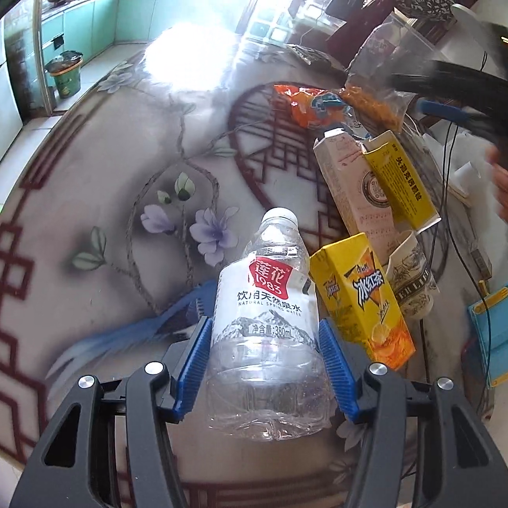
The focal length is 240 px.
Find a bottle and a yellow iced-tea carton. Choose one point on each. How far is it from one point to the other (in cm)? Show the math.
Bottle: at (267, 387), depth ≈ 8.4 cm
Yellow iced-tea carton: at (347, 274), depth ≈ 19.3 cm
Offset in the image plane ≈ 7.8 cm
Depth offset = 19.3 − 8.4 = 10.9 cm
Total distance = √(offset in the image plane² + depth offset²) = √(7.8² + 10.9²) = 13.4 cm
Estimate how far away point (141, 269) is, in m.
0.174
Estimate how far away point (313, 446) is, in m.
0.168
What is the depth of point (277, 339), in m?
0.100
